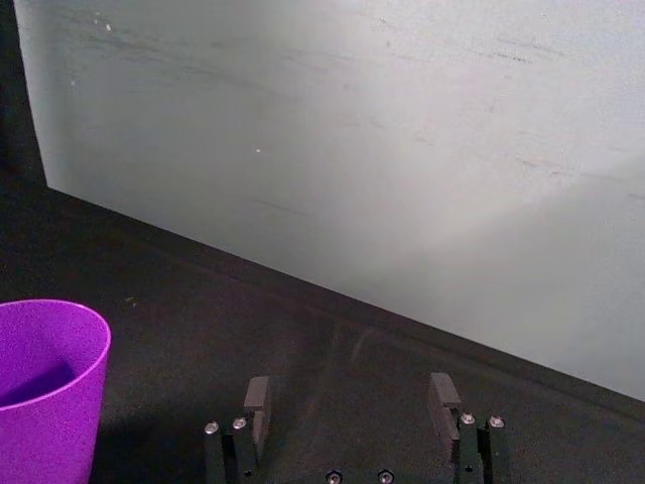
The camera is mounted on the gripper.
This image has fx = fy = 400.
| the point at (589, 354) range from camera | 26 inches |
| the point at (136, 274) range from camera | 14 inches |
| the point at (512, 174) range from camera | 23 inches |
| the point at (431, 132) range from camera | 24 inches |
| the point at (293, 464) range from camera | 9 inches |
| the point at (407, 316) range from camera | 29 inches |
